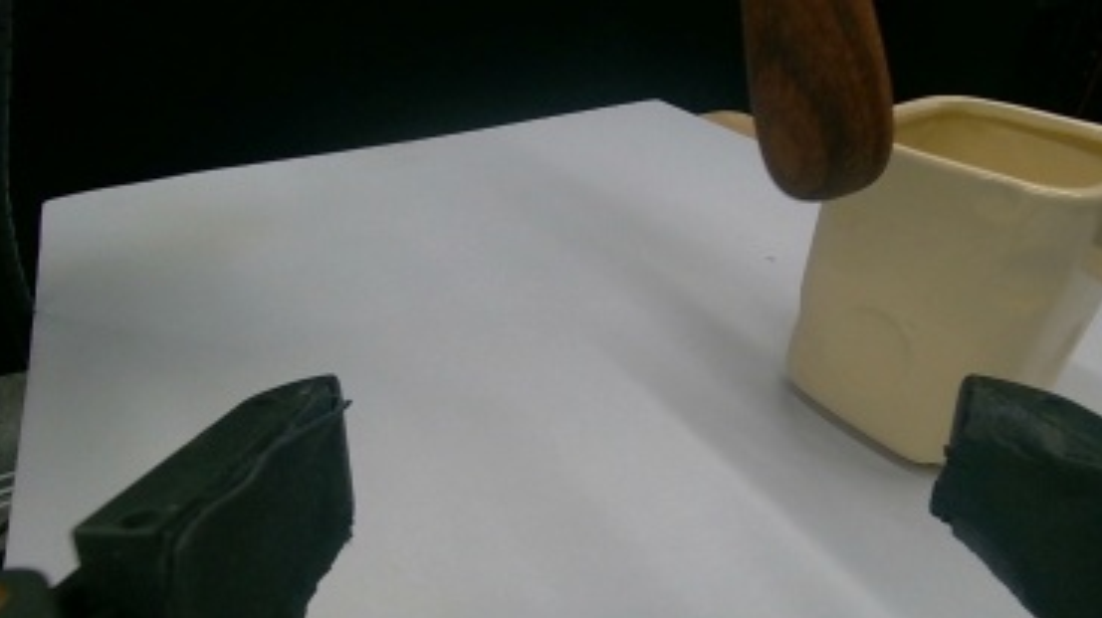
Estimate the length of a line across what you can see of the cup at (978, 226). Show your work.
Physical size ≈ 13.0 cm
Endpoints: (861, 431), (1044, 112)
Apparent size = √((1044 − 861)² + (431 − 112)²) = 368 px
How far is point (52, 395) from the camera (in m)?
0.264
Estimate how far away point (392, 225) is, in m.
0.395
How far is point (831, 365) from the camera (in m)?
0.244
